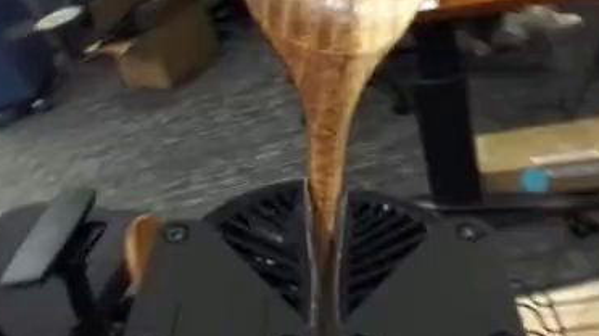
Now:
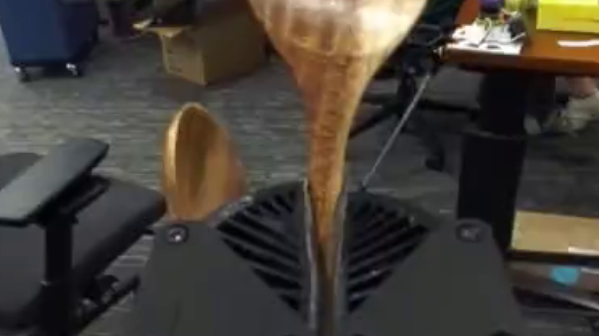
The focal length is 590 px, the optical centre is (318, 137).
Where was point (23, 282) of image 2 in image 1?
[57, 326]
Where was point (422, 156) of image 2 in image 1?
[387, 105]
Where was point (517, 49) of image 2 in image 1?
[436, 2]
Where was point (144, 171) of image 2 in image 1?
[136, 185]
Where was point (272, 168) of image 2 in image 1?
[255, 151]
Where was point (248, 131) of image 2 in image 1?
[222, 121]
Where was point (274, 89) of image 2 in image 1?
[237, 74]
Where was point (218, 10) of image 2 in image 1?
[162, 13]
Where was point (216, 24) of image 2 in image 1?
[164, 27]
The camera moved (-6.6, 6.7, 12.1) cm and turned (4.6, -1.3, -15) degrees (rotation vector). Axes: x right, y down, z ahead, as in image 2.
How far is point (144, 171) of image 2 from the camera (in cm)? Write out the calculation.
Match in image 1: (136, 185)
Lens distortion: small
Corrected for the turn = (136, 185) rotated by (-4.6, 1.3, 15) degrees = (137, 185)
Shift in y = 185 - 171 = 14 px
Pixels from centre = 185 - 137 = 48 px
Depth = (focal length * move down - pixels from centre * move ahead) / shift = (590 * 6.7 - 48 * 12.1) / 14 = (3953 - 580.8) / 14 = 3372.2 / 14 = 240.9 cm
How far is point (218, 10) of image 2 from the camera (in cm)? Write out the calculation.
Match in image 1: (162, 13)
Lens distortion: small
Corrected for the turn = (162, 13) rotated by (-4.6, 1.3, 15) degrees = (209, 28)
Shift in y = 28 - 10 = 18 px
Pixels from centre = 28 - 137 = -109 px
Depth = (focal length * move down - pixels from centre * move ahead) / shift = (590 * 6.7 - (-109) * 12.1) / 18 = (3953 - (-1318.9)) / 18 = 5271.9 / 18 = 292.9 cm
